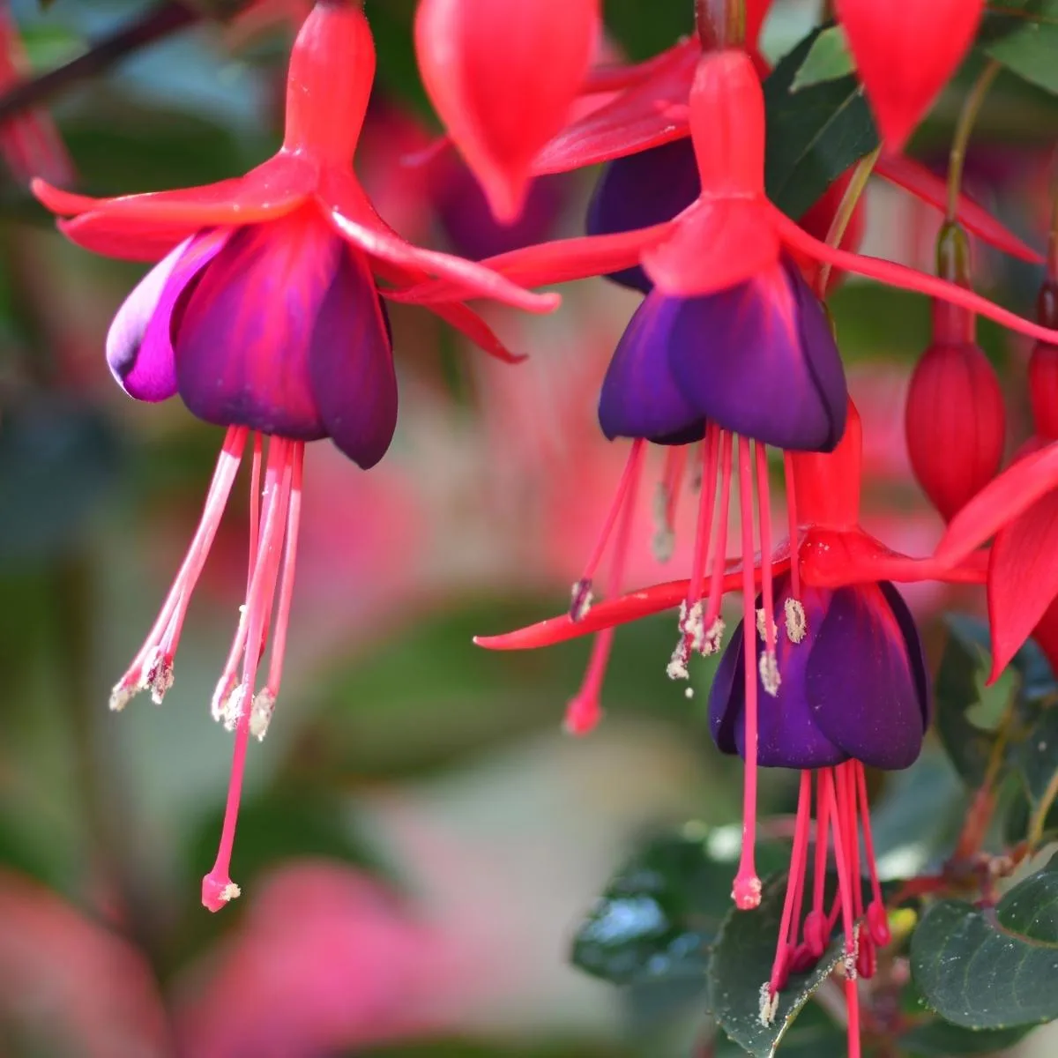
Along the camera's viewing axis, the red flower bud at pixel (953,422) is 0.188 meters out.
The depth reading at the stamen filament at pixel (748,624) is 0.171 meters.
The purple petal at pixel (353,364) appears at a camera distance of 0.168 meters.
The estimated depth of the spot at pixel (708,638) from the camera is 0.173 meters.
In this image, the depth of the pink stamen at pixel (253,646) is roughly 0.175 meters.
